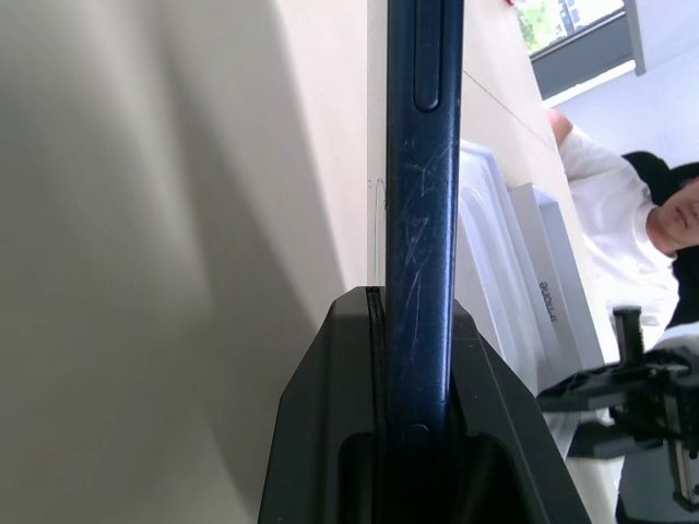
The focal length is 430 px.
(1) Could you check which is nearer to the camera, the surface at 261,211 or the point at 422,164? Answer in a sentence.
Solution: The point at 422,164 sits closer.
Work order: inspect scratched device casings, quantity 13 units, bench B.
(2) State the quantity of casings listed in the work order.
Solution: 13 units
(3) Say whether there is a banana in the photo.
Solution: No, there is no banana in view.
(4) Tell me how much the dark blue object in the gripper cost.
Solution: The photo can't show its price.
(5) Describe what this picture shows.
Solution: A black gripper holds a slim, scratched dark blue object over a pale surface, with a white box, a clear plastic tray and a person in a white shirt in the background.
